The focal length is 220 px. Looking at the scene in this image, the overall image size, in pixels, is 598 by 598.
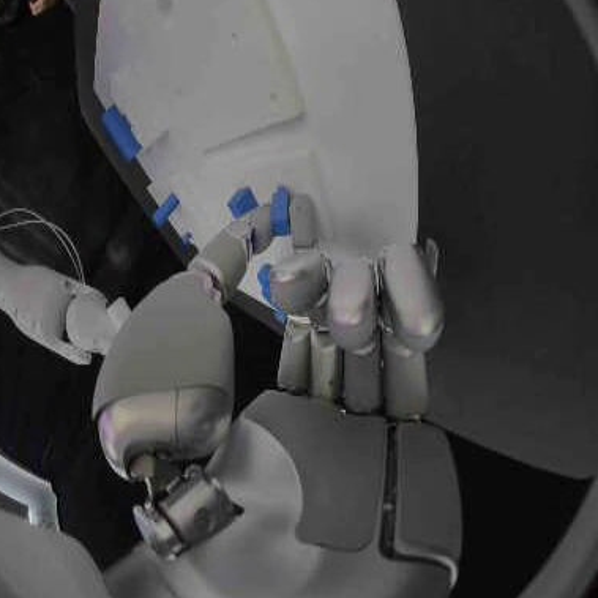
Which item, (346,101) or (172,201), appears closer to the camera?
(346,101)

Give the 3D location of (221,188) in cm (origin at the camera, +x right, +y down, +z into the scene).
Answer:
(-6.7, -7.7, 17.1)

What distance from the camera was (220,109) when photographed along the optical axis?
4.22 inches

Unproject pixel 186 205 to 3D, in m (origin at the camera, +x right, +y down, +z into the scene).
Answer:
(-0.139, -0.092, 0.235)

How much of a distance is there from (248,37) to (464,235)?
0.134 meters

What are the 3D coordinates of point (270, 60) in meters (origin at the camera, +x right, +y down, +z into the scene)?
(-0.011, -0.087, 0.074)

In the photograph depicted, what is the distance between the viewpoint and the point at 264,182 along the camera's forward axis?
136mm

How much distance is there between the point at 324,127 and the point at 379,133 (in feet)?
0.095

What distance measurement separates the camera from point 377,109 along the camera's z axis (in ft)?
0.255

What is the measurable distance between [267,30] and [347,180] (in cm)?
7.5

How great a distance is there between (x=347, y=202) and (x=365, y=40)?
0.074 metres

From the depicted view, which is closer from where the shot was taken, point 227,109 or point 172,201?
point 227,109

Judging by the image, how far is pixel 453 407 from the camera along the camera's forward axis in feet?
0.756

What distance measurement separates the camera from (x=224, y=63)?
8.2 centimetres

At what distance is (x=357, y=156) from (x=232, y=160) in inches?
3.89

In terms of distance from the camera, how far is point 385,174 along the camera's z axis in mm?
98

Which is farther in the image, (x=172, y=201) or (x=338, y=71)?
(x=172, y=201)

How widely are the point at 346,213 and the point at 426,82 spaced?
78mm

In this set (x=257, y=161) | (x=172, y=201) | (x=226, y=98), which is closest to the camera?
(x=226, y=98)

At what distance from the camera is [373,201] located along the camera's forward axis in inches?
4.49

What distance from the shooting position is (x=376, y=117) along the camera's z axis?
0.081 meters

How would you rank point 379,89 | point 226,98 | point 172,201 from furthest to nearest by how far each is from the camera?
1. point 172,201
2. point 226,98
3. point 379,89

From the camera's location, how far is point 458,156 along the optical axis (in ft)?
0.235
